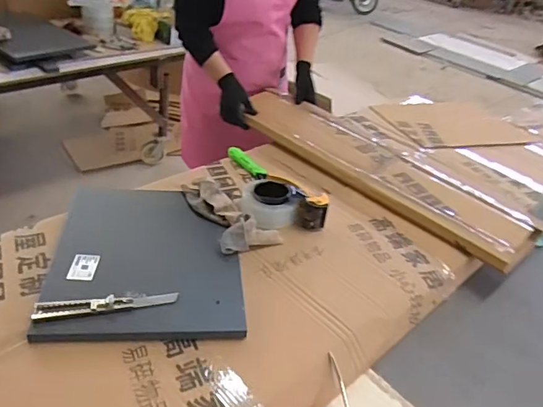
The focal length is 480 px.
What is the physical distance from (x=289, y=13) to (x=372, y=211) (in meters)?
0.630

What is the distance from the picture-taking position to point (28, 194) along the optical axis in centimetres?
201.2

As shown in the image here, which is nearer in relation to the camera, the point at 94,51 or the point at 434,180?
the point at 434,180

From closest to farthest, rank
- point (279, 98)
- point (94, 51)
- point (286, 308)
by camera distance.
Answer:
point (286, 308) < point (279, 98) < point (94, 51)

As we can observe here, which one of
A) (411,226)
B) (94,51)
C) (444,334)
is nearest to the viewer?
(444,334)

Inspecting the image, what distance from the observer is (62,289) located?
742 mm

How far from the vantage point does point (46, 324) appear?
2.274ft

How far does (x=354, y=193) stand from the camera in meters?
1.087

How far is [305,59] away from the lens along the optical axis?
4.560 ft

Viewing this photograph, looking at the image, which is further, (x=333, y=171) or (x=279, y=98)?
(x=279, y=98)

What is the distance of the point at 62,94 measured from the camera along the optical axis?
8.451ft

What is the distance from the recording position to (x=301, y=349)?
73.3 centimetres

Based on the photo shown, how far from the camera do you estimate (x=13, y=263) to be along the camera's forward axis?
792 mm

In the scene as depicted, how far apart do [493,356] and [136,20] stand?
5.984ft

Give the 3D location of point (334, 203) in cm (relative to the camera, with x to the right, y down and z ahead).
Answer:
(13.8, 0.1, 105.2)

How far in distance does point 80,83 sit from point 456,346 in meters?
2.385

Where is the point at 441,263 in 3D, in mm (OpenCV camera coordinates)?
(334, 118, 941)

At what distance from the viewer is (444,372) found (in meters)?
0.813

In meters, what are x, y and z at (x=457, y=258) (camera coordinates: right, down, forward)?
(0.371, 0.109, 0.953)

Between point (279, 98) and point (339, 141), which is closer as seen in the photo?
point (339, 141)

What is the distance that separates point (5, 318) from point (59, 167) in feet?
5.074

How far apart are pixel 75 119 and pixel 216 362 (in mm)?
2016

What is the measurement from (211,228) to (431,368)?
45.9 cm
